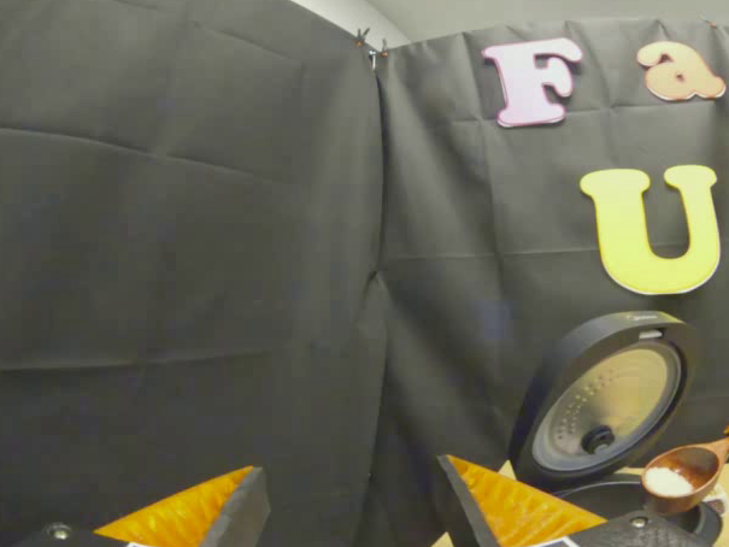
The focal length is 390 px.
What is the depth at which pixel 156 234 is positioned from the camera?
1.941 feet

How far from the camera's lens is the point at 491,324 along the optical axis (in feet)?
2.93

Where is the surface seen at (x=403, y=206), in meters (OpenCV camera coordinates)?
(0.108, -0.212, 1.055)

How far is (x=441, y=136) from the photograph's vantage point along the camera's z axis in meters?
1.04

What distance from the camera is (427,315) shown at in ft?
3.23

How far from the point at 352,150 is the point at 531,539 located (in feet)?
3.50

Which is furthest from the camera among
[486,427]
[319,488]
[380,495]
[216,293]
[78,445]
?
[380,495]

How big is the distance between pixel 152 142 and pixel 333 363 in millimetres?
657

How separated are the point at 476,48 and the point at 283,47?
616 millimetres

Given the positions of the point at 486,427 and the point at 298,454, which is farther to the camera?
the point at 486,427

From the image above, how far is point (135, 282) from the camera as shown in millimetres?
554

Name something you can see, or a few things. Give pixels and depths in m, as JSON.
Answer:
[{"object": "rice cooker", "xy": [616, 484], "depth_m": 0.312}]

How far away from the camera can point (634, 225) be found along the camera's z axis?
712mm

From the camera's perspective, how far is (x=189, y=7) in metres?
0.65

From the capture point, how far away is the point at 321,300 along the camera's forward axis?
2.837ft

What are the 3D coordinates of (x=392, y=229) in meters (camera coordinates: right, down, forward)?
(0.078, -0.139, 1.064)

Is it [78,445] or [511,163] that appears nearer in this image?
[78,445]

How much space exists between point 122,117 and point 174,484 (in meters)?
0.76
